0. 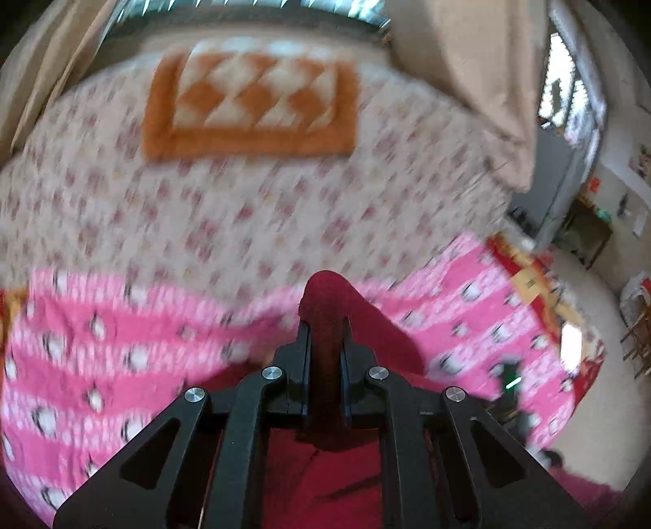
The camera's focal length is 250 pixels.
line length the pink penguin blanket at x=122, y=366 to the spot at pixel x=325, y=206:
49.2 centimeters
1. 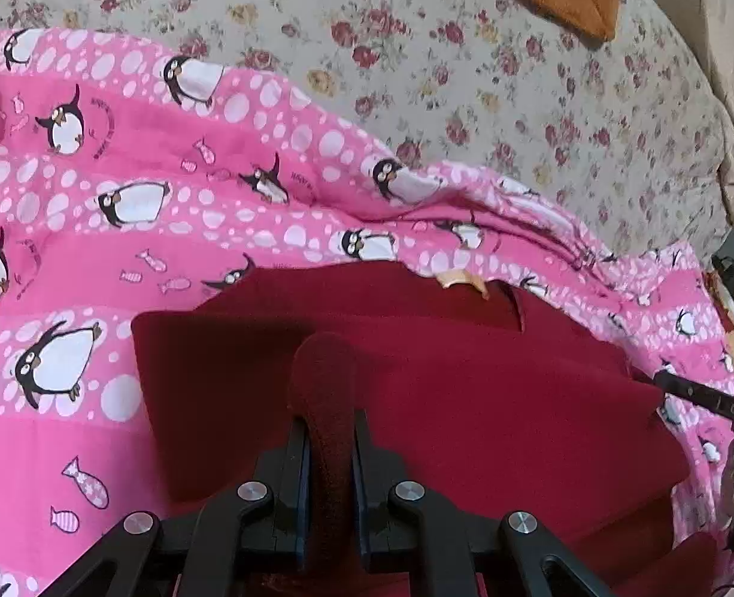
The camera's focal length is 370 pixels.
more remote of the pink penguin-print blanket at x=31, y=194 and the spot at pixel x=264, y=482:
the pink penguin-print blanket at x=31, y=194
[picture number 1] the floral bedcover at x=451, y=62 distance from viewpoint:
31.0 centimeters
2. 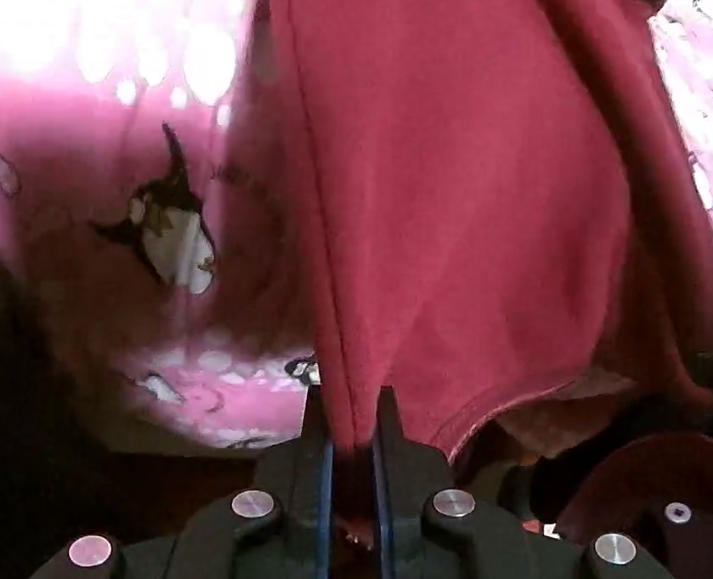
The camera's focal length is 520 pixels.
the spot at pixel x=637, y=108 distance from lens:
23.3 centimeters
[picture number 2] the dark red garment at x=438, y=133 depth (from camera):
16.2 centimeters
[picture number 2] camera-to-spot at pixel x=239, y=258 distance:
16.9 centimeters
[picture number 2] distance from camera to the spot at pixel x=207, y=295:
17.1 centimeters
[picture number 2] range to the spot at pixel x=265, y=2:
15.1 centimeters
